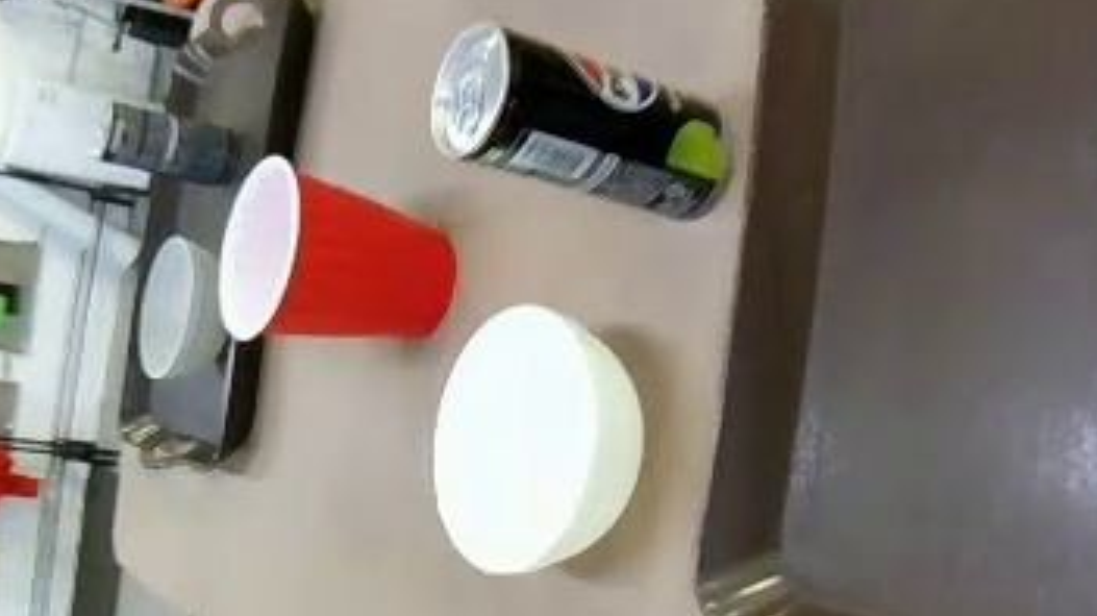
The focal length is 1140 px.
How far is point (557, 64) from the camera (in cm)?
39.6
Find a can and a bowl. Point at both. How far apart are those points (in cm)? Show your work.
Can: pixel (576, 117), depth ~ 40.0 cm
Bowl: pixel (542, 439), depth ~ 45.9 cm
Offset across the image ~ 11.7 cm
Depth offset = 45.9 - 40.0 = 5.9 cm
Distance = sqrt(offset across the image**2 + depth offset**2) = sqrt(11.7**2 + 5.9**2) = 13.1 cm
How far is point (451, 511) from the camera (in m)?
0.50
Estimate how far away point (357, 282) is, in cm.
57.6
